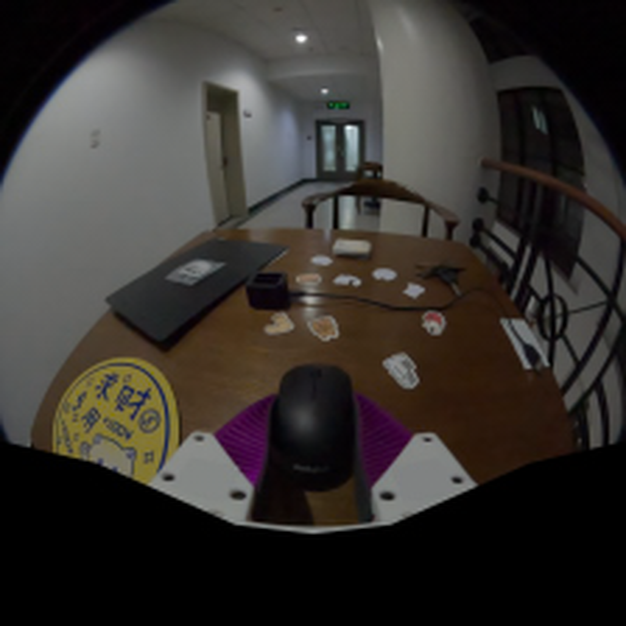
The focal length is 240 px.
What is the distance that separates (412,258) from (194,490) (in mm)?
474

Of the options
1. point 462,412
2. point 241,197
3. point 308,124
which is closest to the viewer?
point 462,412

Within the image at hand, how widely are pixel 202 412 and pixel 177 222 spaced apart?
237.1 centimetres

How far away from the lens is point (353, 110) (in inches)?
180.10

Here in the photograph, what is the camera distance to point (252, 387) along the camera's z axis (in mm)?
218

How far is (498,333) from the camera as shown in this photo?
0.258 m

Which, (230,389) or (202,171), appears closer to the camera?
(230,389)

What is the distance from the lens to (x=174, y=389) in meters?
0.209

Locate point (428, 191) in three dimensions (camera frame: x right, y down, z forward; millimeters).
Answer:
(659, -689, 1159)

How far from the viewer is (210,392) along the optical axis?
21.1cm

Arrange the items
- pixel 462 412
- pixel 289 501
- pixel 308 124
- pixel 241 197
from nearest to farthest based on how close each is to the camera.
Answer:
pixel 289 501 < pixel 462 412 < pixel 241 197 < pixel 308 124

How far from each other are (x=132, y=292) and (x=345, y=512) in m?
0.441

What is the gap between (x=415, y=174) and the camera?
1.180 m

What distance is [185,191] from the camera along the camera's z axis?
1.987 metres

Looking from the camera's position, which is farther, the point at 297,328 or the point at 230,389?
the point at 297,328

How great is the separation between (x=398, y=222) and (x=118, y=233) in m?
2.045

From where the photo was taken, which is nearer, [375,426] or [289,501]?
[375,426]

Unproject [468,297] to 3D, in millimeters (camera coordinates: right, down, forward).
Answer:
(243, -23, 329)

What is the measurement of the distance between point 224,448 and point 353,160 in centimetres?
681.5

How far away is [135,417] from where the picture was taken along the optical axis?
17.4 centimetres

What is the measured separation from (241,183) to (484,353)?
364.0 cm

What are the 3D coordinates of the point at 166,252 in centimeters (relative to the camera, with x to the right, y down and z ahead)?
(-135.9, -54.7, 191.8)

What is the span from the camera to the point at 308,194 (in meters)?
4.739
